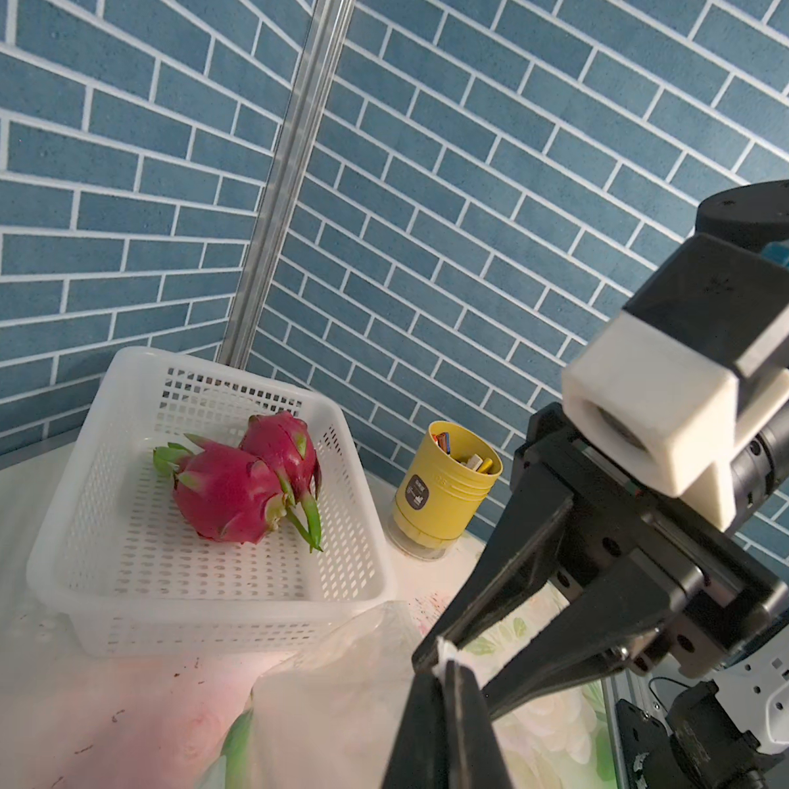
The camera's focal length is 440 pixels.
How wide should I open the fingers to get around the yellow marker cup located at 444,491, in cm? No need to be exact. 10 centimeters
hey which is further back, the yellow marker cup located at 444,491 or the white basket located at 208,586 The yellow marker cup
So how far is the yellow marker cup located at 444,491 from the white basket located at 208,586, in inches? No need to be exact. 11 inches
